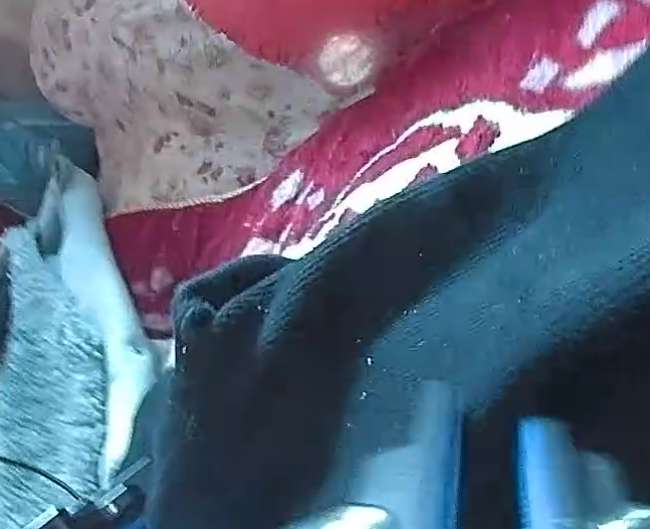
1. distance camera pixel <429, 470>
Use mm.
about 94 mm
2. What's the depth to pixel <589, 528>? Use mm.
about 74 mm
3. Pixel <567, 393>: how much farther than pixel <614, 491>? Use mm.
about 27 mm
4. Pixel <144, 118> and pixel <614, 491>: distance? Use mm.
about 772 mm
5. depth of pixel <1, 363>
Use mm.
about 549 mm
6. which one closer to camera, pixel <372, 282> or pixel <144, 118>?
pixel <372, 282>
